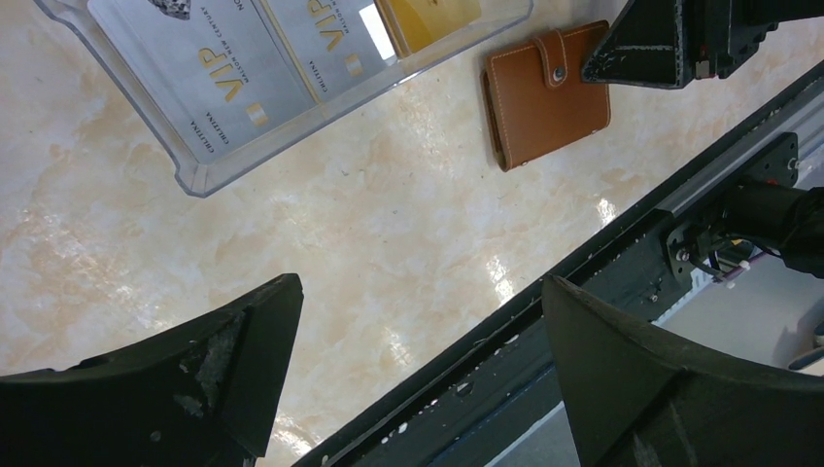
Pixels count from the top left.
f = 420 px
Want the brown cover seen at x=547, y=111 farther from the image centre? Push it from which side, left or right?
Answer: left
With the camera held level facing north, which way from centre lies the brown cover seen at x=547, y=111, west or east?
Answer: east
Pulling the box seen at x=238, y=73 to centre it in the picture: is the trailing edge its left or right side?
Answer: left
